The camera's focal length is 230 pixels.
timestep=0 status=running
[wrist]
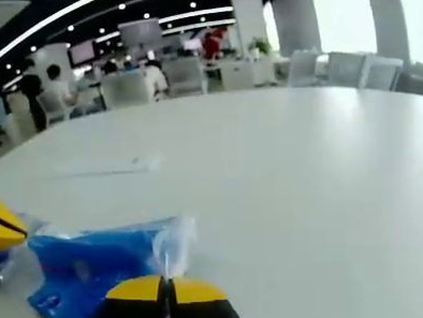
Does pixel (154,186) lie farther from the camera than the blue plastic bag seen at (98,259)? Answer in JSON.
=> {"value": true}
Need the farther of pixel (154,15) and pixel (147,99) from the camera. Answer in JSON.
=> {"value": "pixel (154,15)"}
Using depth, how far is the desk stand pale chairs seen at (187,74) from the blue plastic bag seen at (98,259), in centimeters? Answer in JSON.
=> {"value_cm": 292.3}
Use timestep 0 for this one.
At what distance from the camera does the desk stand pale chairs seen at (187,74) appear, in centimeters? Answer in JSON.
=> {"value_cm": 280.5}
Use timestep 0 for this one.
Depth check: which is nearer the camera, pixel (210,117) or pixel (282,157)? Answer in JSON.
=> {"value": "pixel (282,157)"}
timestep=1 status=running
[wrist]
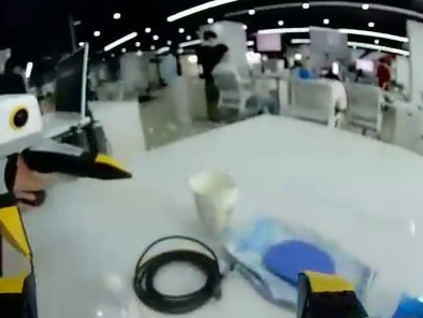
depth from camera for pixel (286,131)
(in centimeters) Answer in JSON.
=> {"value_cm": 88.5}
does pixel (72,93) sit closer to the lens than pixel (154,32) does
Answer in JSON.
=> {"value": true}
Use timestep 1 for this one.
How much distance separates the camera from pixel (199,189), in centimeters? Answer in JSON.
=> {"value_cm": 34.7}
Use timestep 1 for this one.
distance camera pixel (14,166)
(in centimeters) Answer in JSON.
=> {"value_cm": 18.3}
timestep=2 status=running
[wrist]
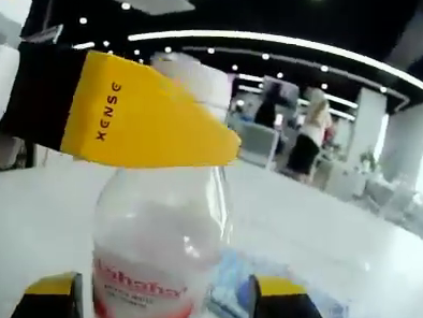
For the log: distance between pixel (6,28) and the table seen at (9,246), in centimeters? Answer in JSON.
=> {"value_cm": 26.2}
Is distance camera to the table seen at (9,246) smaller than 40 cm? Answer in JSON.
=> {"value": true}
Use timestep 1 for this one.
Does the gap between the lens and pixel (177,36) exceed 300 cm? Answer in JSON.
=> {"value": true}
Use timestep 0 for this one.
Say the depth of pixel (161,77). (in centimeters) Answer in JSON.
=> {"value_cm": 253.2}
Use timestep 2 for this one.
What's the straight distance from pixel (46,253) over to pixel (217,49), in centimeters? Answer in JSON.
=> {"value_cm": 565.1}
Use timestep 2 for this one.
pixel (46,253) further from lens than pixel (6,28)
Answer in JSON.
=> {"value": true}
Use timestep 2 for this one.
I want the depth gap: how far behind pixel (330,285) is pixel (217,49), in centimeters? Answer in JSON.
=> {"value_cm": 481.6}
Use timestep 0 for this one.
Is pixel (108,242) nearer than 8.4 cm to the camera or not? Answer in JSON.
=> {"value": false}
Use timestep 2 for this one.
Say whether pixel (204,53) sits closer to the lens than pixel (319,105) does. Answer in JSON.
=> {"value": false}
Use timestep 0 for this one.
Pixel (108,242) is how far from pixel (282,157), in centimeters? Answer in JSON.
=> {"value_cm": 26.2}
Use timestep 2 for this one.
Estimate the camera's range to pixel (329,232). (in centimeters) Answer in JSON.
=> {"value_cm": 51.7}
